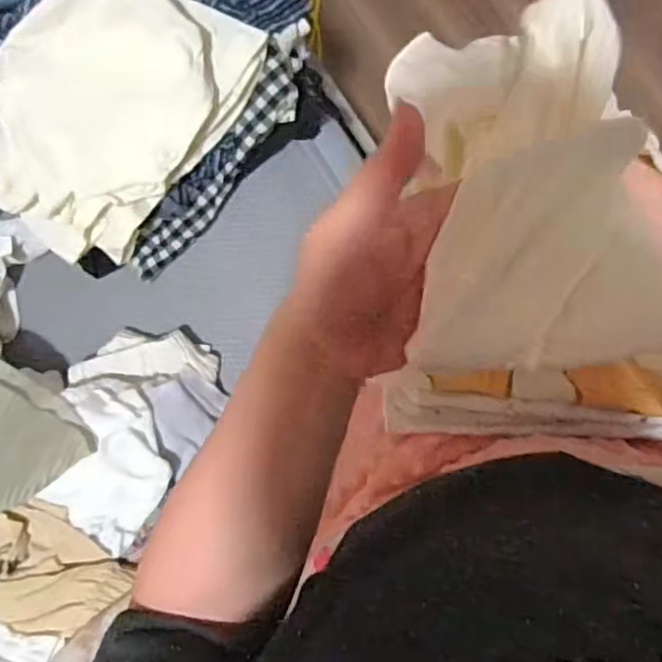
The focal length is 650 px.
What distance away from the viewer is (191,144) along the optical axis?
52.8 centimetres

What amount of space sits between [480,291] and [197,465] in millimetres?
191

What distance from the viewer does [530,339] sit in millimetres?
243

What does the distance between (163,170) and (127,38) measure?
10.4 centimetres

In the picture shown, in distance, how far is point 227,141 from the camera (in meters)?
0.57

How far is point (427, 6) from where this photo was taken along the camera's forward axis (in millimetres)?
1147

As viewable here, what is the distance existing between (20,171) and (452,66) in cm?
36.4

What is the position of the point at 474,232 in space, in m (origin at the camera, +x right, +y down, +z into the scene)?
(0.055, -0.039, 0.246)

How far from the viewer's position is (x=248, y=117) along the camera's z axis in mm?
570

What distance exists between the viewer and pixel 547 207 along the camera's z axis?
0.789 ft

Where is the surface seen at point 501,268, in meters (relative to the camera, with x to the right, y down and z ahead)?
(0.064, -0.025, 0.244)

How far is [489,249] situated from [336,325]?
73 millimetres

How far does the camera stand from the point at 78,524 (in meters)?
0.56

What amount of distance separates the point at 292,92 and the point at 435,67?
177 mm

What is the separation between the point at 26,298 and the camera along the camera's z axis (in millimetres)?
659

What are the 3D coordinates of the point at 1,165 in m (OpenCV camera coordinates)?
(-0.283, -0.145, 0.544)

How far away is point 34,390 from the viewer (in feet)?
1.86
